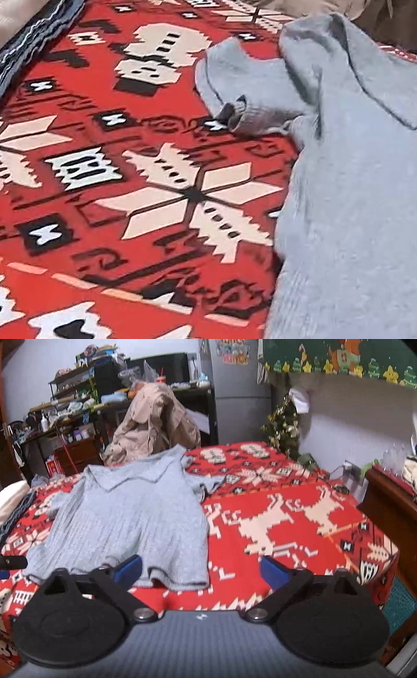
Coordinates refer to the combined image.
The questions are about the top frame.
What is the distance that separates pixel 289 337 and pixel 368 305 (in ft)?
0.165

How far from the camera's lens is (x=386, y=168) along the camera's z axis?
317mm

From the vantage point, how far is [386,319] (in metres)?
0.210

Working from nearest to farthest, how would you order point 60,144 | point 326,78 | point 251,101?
point 60,144
point 251,101
point 326,78

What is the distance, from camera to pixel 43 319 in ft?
0.607

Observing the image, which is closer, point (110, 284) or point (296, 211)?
point (110, 284)

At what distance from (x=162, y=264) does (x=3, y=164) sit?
4.46 inches

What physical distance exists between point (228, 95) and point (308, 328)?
7.82 inches

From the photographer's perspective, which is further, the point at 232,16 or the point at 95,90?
the point at 232,16

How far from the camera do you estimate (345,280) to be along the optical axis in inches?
8.89

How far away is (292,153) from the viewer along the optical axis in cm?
31.5

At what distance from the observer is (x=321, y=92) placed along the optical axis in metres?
0.381

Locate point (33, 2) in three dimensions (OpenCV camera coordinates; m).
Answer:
(-0.138, -0.129, 0.333)

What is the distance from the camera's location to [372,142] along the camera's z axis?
34.0 cm

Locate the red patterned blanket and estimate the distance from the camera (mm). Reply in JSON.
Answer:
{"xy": [86, 207], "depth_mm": 241}

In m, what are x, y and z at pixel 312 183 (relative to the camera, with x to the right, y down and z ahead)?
(0.063, 0.008, 0.284)

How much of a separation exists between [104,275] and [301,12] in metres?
0.866

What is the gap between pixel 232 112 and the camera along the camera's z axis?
0.323 meters
